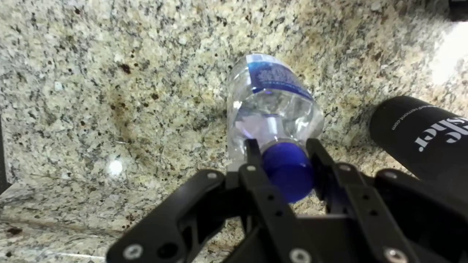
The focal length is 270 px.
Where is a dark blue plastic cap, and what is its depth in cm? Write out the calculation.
Position in the image: (289, 171)
Opposite edges: (273, 144), (305, 196)
Span in pixels = sqrt((305 - 273)**2 + (196 - 144)**2) = 61 px
Physical span ~ 3.3 cm
Distance = focal length * physical span / span in pixels = 270 * 3.3 / 61 = 14.6 cm
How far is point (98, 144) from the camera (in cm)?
32.2
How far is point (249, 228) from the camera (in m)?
0.107
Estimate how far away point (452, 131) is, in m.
0.235
